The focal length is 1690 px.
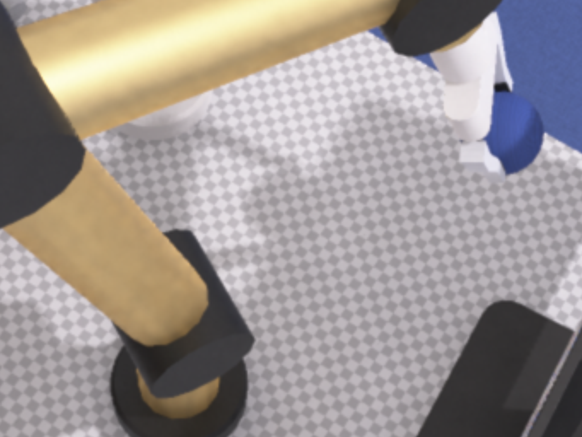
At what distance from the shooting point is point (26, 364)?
4.881 ft

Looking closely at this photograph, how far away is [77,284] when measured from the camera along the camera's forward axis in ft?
3.604

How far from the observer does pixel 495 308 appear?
4.969ft

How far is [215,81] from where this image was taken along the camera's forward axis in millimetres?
977

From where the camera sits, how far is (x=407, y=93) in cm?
161.5
